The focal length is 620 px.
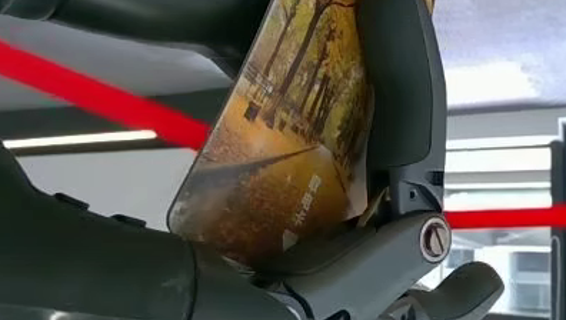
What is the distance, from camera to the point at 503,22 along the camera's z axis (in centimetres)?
243.7

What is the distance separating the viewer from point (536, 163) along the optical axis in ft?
12.143

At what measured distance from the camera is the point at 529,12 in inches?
91.34

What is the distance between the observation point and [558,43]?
8.444 ft

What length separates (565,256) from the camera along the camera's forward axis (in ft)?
11.161

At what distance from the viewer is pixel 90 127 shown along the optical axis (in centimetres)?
398.9

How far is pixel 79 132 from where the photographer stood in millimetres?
4037

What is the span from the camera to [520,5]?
2.277 m
